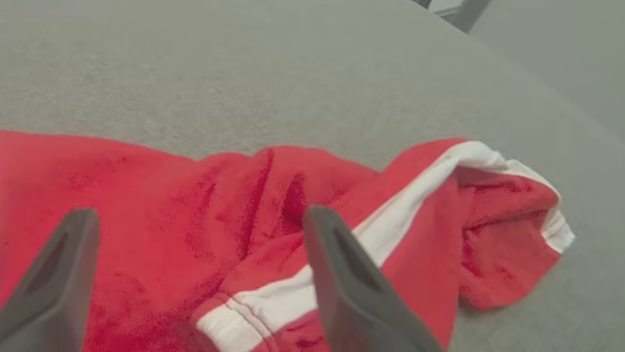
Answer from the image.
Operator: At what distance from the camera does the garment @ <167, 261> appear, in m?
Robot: The garment @ <167, 261> sits about 0.187 m away.
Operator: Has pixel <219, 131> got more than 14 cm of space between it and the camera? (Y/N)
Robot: Y
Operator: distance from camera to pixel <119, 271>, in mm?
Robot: It's 175 mm away.
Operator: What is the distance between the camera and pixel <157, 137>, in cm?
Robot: I'd say 26.8 cm.
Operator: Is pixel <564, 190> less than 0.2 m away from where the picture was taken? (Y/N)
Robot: N
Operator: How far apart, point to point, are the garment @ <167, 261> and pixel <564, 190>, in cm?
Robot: It's about 35.0 cm.
